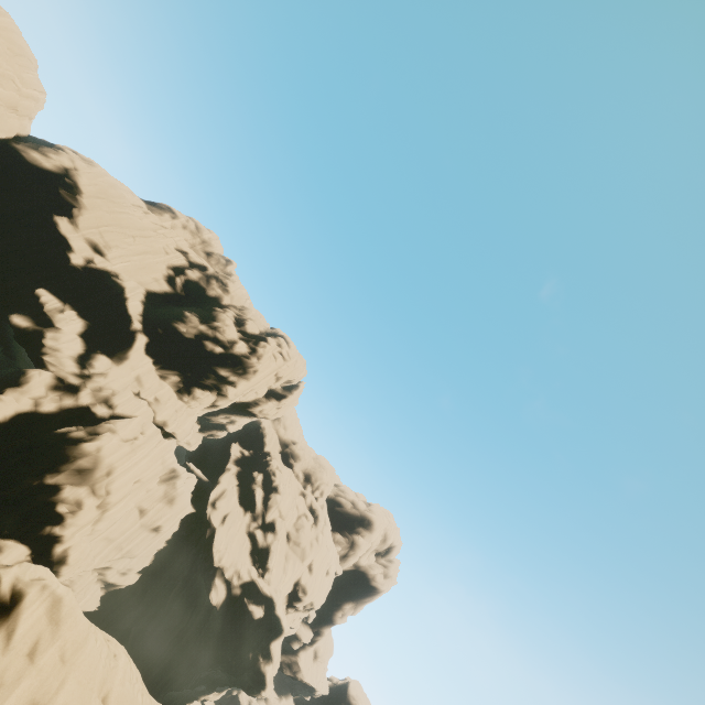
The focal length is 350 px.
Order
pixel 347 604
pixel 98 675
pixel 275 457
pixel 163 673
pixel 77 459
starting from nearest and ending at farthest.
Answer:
pixel 98 675 < pixel 77 459 < pixel 163 673 < pixel 275 457 < pixel 347 604

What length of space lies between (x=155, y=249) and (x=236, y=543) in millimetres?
38844

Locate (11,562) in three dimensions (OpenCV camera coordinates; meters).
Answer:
(-26.23, 16.15, 27.12)

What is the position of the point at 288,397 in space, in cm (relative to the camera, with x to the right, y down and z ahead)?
(-949, 657, 5194)

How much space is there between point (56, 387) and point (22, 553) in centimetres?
1289

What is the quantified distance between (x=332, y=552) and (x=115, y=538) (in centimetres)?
3424

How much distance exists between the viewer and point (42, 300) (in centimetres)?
3288

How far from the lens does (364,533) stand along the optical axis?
7538 centimetres

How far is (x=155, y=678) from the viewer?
35.4 metres

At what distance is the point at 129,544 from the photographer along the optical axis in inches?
1387

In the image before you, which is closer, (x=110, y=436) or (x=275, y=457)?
(x=110, y=436)

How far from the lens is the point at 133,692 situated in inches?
435

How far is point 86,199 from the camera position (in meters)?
37.4

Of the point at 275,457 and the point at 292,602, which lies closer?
the point at 292,602

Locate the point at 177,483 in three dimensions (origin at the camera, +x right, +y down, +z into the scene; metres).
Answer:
(-18.71, 13.99, 37.78)

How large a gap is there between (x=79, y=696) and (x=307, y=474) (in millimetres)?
59110

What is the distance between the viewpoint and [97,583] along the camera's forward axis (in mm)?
33750

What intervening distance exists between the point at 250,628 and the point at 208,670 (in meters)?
6.91

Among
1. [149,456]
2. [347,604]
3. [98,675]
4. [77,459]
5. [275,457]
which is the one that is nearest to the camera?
[98,675]

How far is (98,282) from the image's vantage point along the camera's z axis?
37.2 m

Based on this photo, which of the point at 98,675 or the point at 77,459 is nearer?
the point at 98,675

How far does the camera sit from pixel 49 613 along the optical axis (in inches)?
387

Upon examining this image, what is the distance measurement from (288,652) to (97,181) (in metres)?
96.1
